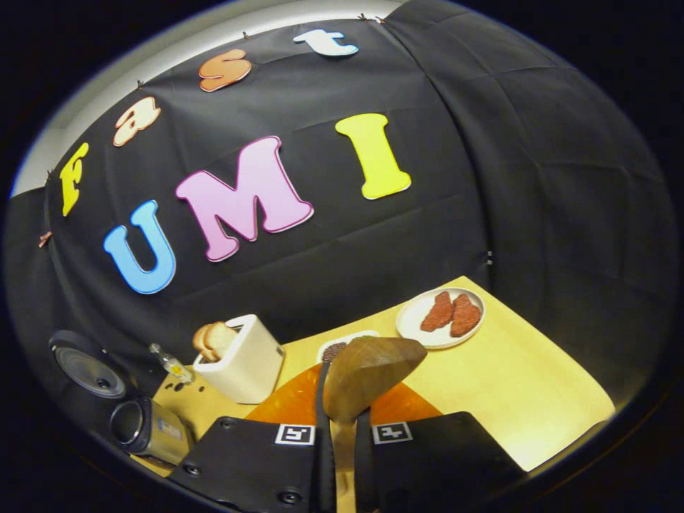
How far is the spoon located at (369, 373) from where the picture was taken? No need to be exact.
71 mm
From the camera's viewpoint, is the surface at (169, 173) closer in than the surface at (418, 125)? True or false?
true
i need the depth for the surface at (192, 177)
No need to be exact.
542 mm
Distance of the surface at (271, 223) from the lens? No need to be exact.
620 mm
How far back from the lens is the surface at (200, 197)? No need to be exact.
562 mm
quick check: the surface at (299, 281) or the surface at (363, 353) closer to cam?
the surface at (363, 353)
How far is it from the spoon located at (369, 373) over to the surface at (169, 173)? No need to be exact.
790 mm
